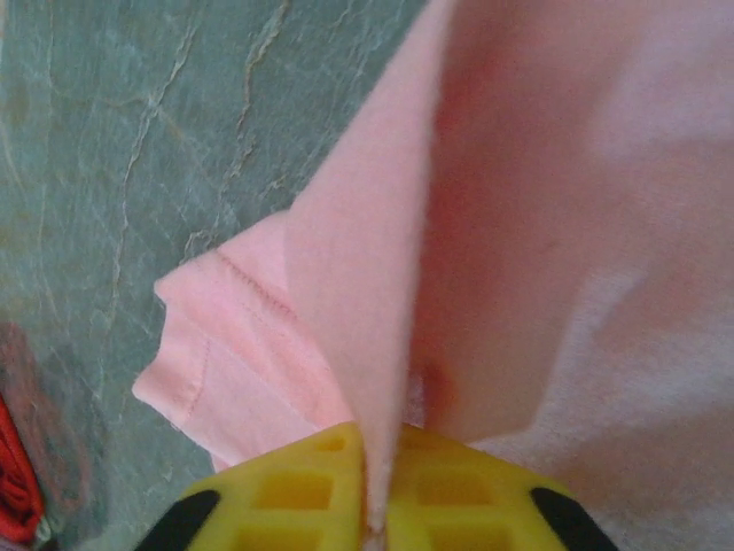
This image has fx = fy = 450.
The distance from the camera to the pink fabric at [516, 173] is 72 millimetres.
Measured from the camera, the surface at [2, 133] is 228 millimetres away.
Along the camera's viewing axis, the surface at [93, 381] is 228 millimetres out.
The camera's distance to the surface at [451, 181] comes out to 79 millimetres.
